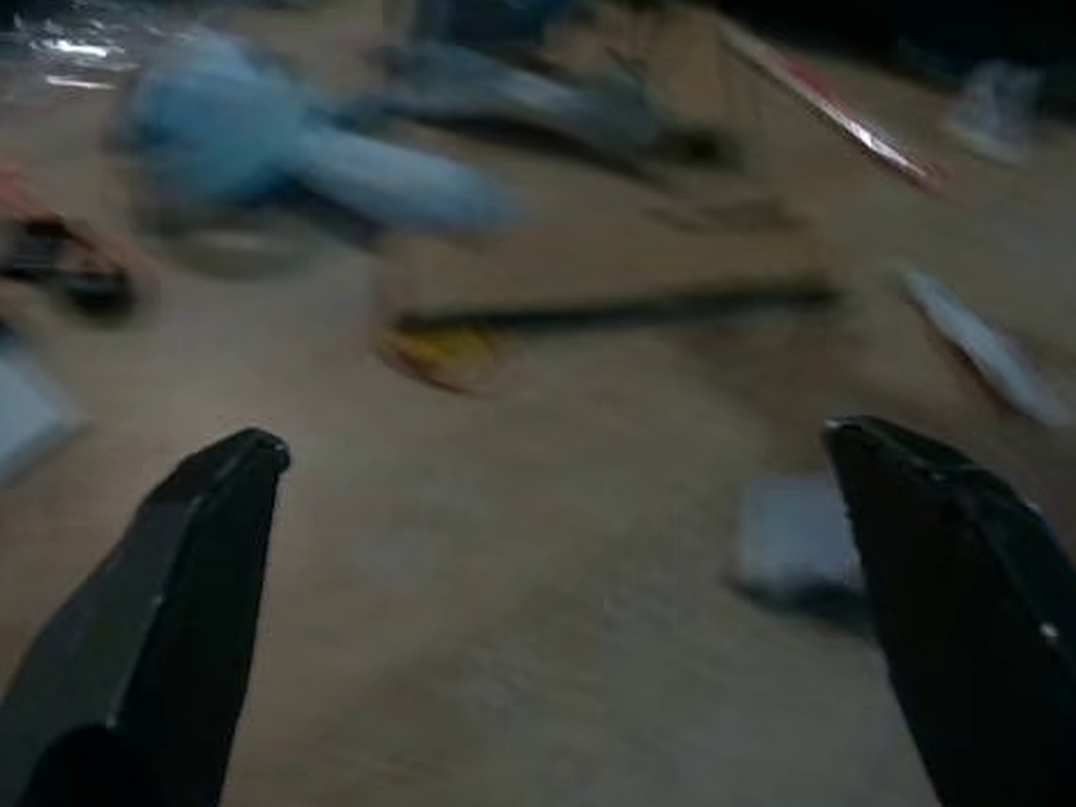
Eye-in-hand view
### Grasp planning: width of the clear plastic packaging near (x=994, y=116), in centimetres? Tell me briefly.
The span of the clear plastic packaging near (x=994, y=116) from edge to edge is 3.4 cm.

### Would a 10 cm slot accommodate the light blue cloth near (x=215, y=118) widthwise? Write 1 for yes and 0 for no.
1

